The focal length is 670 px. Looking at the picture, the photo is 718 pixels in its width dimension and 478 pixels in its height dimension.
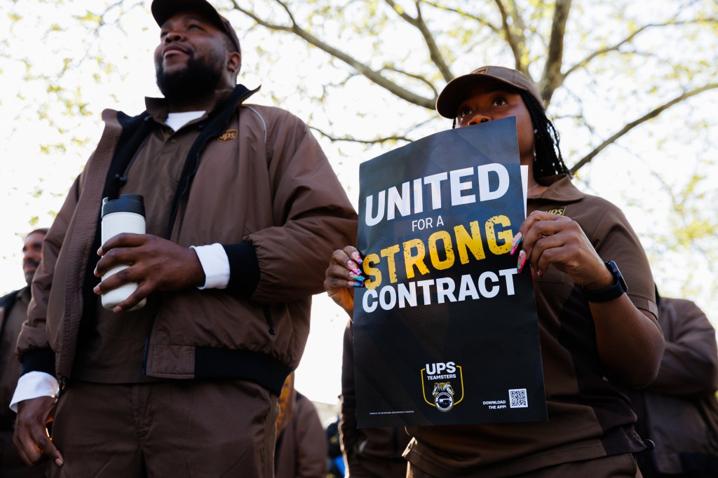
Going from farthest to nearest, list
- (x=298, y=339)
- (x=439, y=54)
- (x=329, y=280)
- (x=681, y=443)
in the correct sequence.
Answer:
(x=439, y=54)
(x=681, y=443)
(x=298, y=339)
(x=329, y=280)

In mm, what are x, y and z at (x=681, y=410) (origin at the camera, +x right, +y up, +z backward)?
(1863, -989, -3881)

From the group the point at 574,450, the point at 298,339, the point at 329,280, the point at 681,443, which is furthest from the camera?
the point at 681,443

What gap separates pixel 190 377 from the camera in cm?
229

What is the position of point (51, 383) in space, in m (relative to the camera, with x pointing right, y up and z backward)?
(-1.25, -0.59, -2.73)

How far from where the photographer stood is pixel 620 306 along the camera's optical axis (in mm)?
1851

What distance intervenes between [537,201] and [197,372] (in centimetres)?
131

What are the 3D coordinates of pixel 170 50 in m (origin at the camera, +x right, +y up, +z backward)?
(-0.88, 0.88, -3.14)

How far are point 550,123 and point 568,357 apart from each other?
1.04 meters

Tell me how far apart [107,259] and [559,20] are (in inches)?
310

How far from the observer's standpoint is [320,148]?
9.57 ft

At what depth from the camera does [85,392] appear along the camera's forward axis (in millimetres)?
2475

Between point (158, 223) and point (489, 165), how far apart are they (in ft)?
4.40

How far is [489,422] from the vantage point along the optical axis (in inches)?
71.3

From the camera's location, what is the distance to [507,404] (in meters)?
1.80

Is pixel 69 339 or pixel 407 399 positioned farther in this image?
pixel 69 339

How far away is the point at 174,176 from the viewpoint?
2.71 metres

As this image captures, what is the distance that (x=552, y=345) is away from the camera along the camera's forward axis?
1.99 m

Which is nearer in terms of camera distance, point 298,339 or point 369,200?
point 369,200

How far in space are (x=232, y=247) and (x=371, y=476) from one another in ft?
7.88

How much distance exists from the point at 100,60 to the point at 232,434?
615 cm

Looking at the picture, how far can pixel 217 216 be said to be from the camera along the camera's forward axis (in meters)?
2.61
